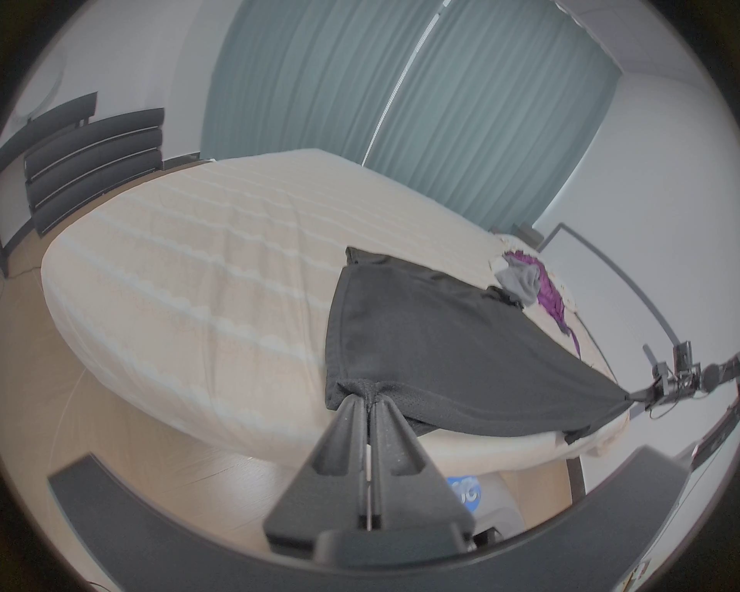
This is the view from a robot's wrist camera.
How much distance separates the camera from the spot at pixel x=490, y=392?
0.233 meters
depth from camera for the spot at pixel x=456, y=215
1.282 meters
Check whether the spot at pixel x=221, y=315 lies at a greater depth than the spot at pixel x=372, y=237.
no
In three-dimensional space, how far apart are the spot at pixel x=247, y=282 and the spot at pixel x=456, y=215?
1.418 meters
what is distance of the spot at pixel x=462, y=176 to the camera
1.418 meters
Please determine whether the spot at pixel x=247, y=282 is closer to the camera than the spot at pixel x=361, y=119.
yes
